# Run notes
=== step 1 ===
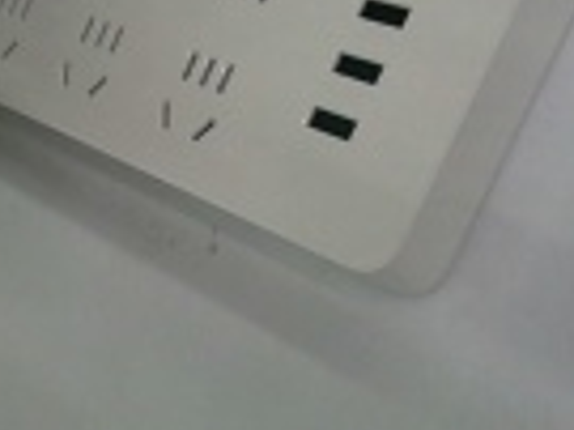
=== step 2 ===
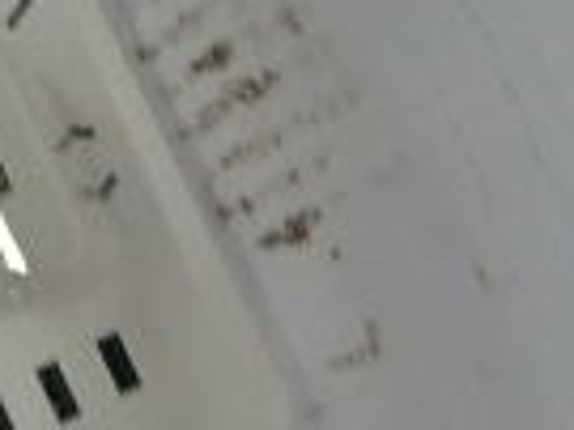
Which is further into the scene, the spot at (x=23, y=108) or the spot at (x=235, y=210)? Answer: The spot at (x=235, y=210)
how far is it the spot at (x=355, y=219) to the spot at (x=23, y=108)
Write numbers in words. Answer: Eight centimetres
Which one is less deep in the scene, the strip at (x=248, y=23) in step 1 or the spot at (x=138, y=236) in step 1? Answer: The strip at (x=248, y=23) in step 1
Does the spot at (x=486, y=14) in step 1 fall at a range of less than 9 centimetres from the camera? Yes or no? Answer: No
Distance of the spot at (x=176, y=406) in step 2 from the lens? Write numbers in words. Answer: Nineteen centimetres
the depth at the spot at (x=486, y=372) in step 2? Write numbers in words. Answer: Twenty-three centimetres
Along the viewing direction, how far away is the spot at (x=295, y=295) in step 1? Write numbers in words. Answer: Twenty-five centimetres
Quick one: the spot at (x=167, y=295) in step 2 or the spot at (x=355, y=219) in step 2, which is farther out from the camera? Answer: The spot at (x=355, y=219) in step 2
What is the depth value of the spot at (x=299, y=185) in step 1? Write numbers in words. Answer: Twenty-two centimetres
